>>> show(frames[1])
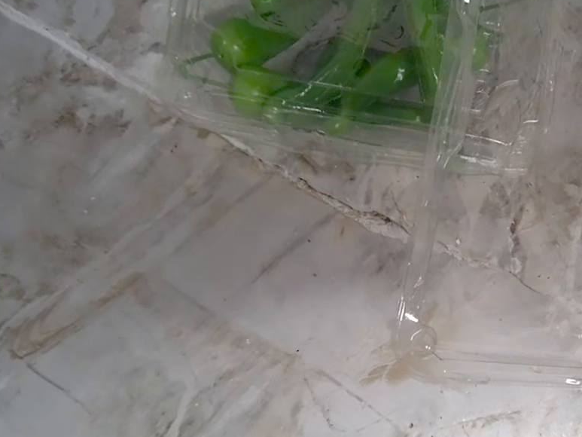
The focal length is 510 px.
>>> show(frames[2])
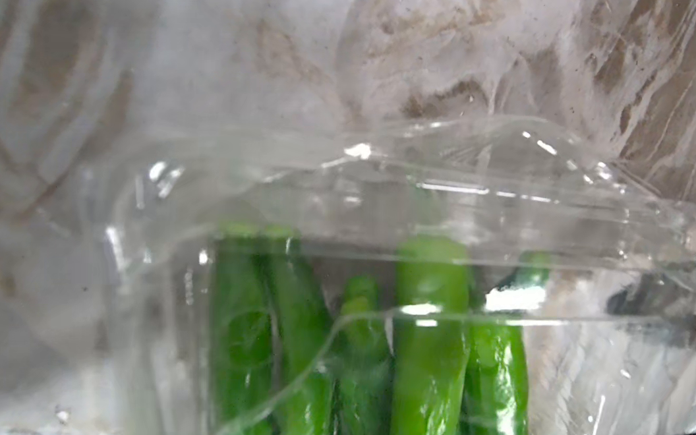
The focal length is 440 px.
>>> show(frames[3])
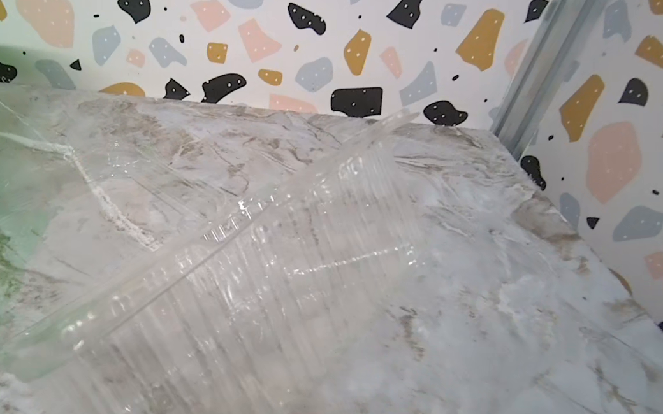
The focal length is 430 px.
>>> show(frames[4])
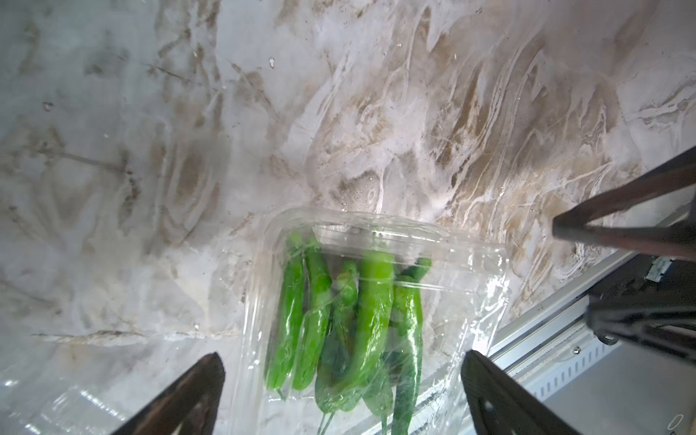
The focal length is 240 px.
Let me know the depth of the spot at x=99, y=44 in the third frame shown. Approximately 422 millimeters.
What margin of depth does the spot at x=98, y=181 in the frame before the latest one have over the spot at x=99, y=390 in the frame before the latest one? Approximately 121 millimeters.
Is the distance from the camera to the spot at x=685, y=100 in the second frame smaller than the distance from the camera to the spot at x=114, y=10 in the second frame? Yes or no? No.
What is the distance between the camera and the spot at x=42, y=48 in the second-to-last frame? Approximately 409 millimeters.
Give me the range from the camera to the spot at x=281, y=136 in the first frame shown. Approximately 297 millimeters.
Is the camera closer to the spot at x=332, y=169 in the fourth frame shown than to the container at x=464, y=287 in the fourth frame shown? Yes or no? Yes.
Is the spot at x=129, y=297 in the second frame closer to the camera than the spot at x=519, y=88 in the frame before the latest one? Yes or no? Yes.
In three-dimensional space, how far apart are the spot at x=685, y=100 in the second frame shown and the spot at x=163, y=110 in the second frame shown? Approximately 183 millimeters.
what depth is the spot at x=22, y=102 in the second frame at Approximately 114 millimeters.
